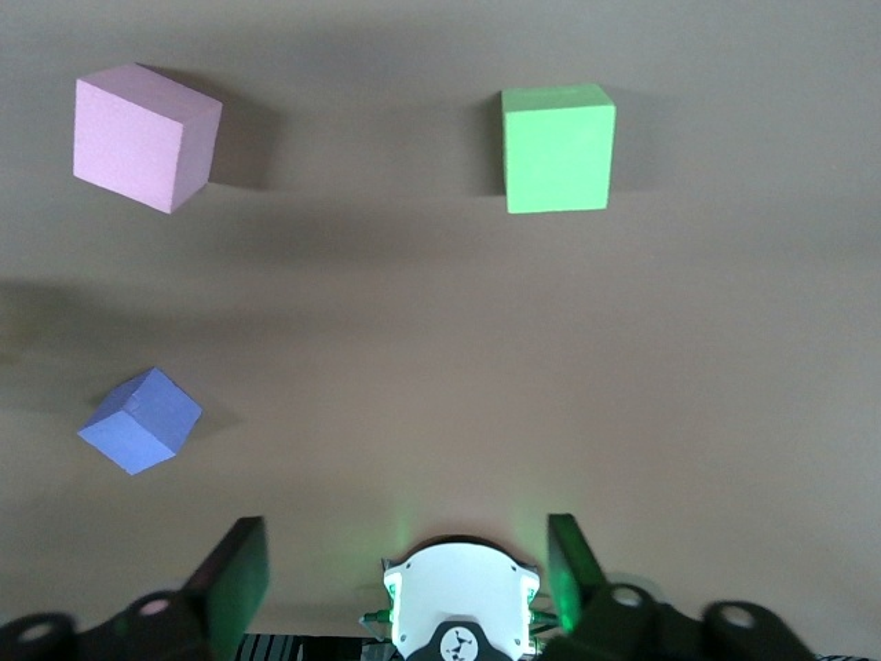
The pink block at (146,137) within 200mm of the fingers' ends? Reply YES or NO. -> NO
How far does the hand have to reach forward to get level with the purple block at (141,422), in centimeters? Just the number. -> 28.4
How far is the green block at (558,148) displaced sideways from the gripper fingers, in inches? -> 3.1 to the right
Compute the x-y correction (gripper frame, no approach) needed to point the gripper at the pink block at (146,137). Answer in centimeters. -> 16.1 to the left, 15.6 up
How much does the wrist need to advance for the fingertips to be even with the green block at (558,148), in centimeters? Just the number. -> 15.7
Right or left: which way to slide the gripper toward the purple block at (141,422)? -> left
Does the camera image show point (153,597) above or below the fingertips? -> below
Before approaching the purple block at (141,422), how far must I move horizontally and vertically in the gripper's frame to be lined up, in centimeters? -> 24.4 to the left, 4.9 down
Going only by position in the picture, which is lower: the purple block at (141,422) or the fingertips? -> the fingertips
